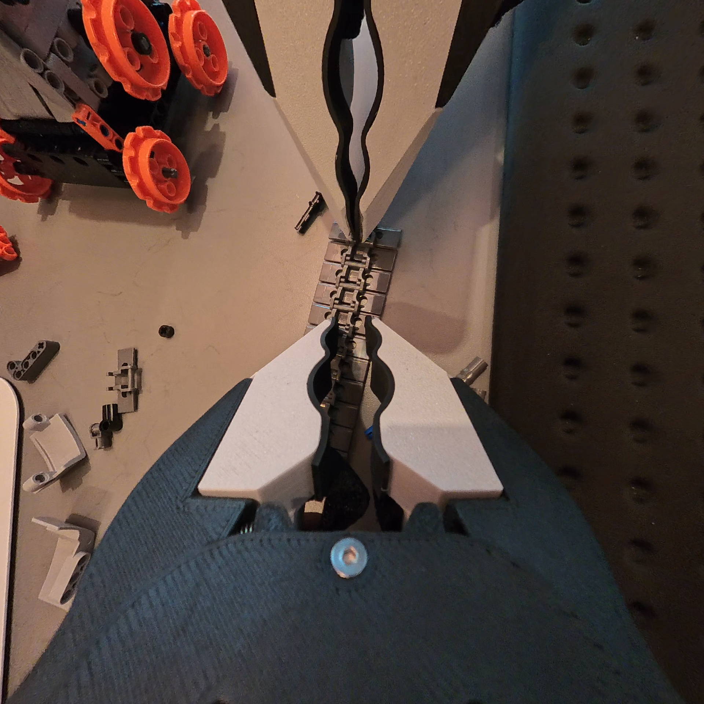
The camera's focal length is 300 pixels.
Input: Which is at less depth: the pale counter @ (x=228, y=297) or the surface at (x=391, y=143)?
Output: The surface at (x=391, y=143).
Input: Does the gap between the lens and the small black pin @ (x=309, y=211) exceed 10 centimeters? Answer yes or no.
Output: Yes.
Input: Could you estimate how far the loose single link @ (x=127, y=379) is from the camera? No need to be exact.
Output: 18 centimeters.
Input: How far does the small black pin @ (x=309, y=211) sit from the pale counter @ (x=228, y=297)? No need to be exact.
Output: 7 centimeters.
